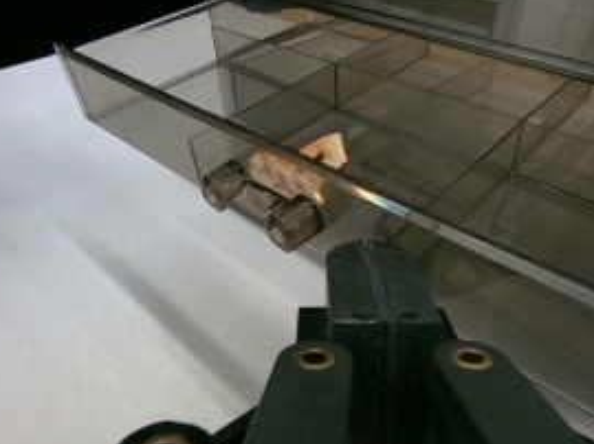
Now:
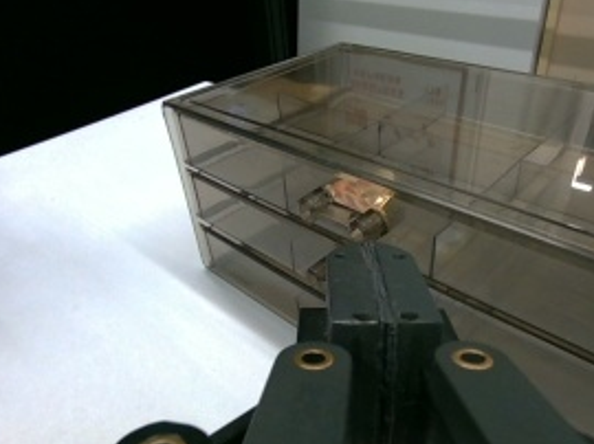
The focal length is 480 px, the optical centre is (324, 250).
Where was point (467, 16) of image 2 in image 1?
out of view
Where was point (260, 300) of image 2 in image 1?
hidden
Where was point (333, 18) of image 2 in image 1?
out of view
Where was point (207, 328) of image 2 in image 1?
[232, 247]
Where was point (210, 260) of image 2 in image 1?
hidden
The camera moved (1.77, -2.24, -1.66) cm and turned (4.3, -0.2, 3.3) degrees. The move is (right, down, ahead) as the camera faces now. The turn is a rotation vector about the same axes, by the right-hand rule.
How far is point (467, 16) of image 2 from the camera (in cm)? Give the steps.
In image 1: out of view, so can't triangulate
Depth by eye ≈ 132.8 cm
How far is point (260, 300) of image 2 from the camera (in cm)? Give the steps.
In image 1: hidden, so can't triangulate
Depth by eye ≈ 26.3 cm
